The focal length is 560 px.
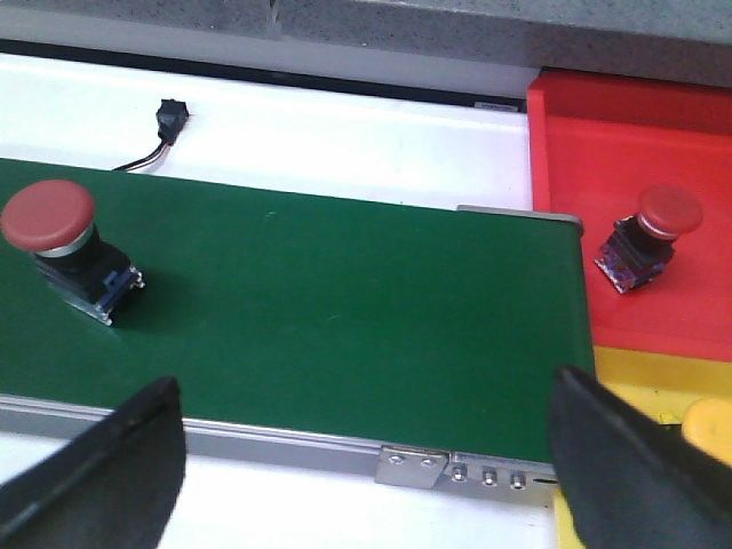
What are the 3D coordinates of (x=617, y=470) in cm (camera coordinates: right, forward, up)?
(3.9, 8.8, -3.2)

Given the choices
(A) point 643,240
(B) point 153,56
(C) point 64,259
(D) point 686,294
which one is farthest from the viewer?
(B) point 153,56

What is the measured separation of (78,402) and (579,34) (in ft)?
1.32

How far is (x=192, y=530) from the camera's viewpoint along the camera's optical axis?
305 millimetres

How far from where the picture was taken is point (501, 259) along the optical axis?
324 mm

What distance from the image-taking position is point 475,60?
44.5cm

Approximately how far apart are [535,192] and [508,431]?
0.19 metres

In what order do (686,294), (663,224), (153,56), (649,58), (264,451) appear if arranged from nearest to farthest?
(264,451) → (663,224) → (686,294) → (649,58) → (153,56)

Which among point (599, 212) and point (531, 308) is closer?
point (531, 308)

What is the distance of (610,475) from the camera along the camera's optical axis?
0.09m

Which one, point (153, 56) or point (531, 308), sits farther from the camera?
point (153, 56)

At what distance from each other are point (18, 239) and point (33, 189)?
25 mm

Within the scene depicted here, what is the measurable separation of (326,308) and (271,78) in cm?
28.1

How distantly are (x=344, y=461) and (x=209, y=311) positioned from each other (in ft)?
0.35

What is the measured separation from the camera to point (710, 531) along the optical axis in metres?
0.07

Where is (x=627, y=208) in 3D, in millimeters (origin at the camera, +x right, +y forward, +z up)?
(199, 436, 42)

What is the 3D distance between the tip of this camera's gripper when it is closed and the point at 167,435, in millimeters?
40

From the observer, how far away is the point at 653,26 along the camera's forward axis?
40.9 cm

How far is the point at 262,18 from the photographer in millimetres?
441

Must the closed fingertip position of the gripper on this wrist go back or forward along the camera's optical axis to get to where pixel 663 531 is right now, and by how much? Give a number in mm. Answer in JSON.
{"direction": "back", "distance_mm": 42}

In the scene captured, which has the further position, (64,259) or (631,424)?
(64,259)

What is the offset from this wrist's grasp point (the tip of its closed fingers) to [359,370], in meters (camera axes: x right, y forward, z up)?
(-0.006, 0.170, -0.023)

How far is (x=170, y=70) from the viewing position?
0.50m

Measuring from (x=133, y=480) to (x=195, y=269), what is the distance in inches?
9.33

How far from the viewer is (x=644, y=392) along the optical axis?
1.155 feet

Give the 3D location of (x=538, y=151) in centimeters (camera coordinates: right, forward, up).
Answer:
(12.8, 42.8, 8.5)

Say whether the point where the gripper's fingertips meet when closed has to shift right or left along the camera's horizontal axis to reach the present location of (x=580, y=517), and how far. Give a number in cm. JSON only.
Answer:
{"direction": "right", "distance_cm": 3.7}
